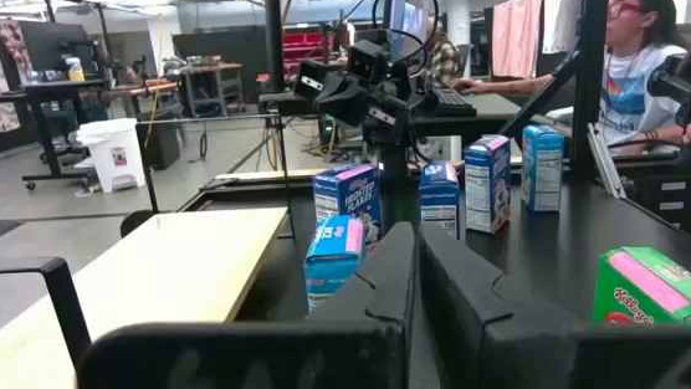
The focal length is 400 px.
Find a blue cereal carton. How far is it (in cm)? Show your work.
Pixel: (542, 152)
Endpoints: (541, 212), (544, 126)
Apparent size = sqrt((544 - 541)**2 + (212 - 126)**2) = 86 px
True size ~ 13.0 cm
Depth = focal length * true size / apparent size = 400 * 13.0 / 86 = 60.5 cm
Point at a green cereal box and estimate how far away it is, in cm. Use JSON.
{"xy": [650, 293], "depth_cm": 21.2}
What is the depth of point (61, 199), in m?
3.374
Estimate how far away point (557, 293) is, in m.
0.421
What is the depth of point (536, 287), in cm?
43.3
